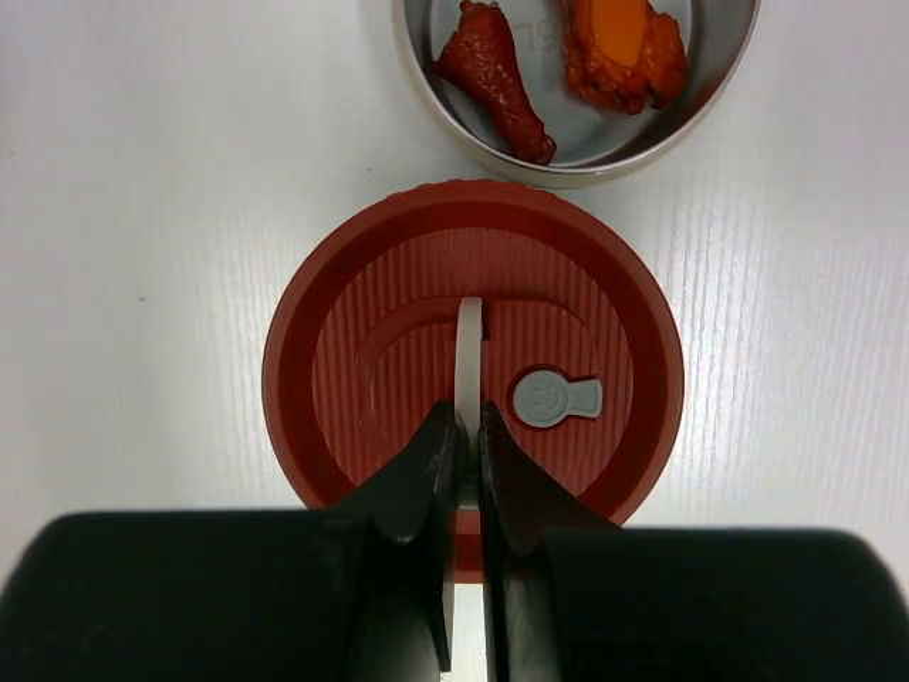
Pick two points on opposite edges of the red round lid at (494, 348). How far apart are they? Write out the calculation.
Real size ≈ 10.8 cm
Edges: (269, 336), (680, 358)
Size in pixels = √((680 − 269)² + (358 − 336)²) = 412 px
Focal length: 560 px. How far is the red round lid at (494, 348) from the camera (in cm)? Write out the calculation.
Distance = focal length × real size / size in pixels = 560 × 10.8 / 412 = 14.7 cm
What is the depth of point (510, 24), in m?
0.21
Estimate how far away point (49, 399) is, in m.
0.26
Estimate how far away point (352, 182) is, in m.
0.23
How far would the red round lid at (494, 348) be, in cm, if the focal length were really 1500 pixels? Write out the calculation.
Distance = focal length × real size / size in pixels = 1500 × 10.8 / 412 = 39.3 cm
